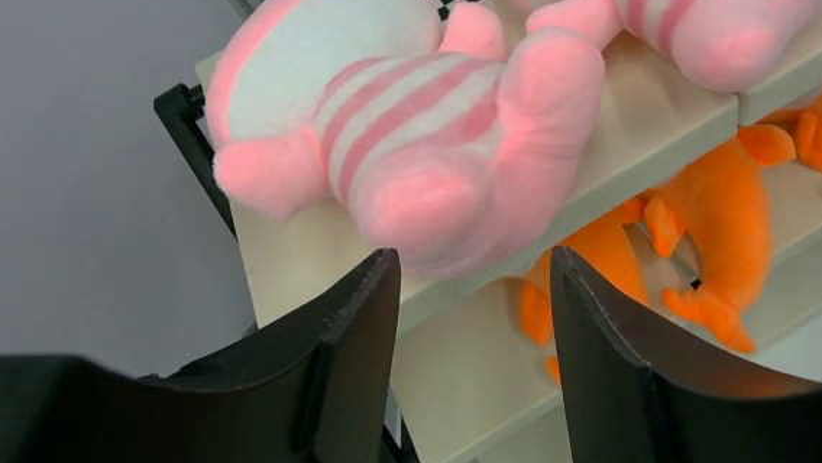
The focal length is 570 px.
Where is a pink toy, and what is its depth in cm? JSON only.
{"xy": [343, 97], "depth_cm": 20.2}
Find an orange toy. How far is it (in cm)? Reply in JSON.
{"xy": [717, 201], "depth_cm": 37.2}
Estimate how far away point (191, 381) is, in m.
0.063
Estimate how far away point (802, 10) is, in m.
0.214
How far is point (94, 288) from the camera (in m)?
0.396
